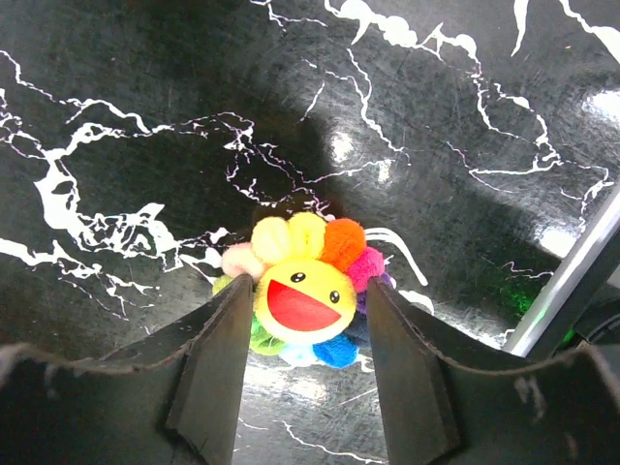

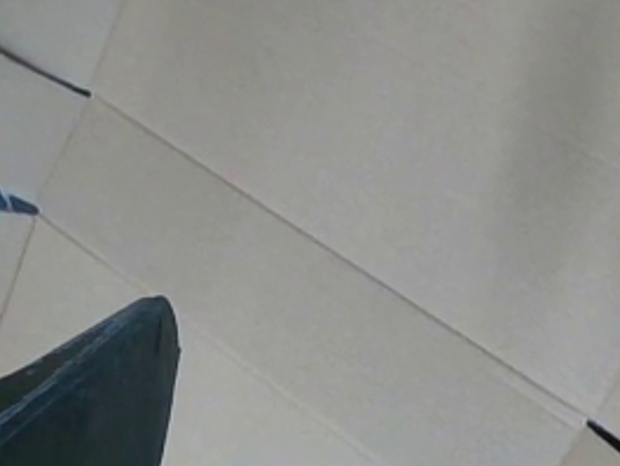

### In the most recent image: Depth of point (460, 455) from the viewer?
about 13.5 inches

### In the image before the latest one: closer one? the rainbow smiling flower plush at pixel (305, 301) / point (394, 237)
the rainbow smiling flower plush at pixel (305, 301)

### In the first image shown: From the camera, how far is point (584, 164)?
about 6.3 inches

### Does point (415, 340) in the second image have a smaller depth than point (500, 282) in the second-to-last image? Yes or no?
no

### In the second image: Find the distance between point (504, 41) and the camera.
about 12.7 inches

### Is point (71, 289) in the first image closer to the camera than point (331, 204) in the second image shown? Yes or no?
yes

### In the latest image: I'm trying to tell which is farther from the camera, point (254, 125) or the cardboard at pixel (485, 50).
point (254, 125)

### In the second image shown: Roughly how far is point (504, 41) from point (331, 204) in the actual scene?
about 3.7 inches

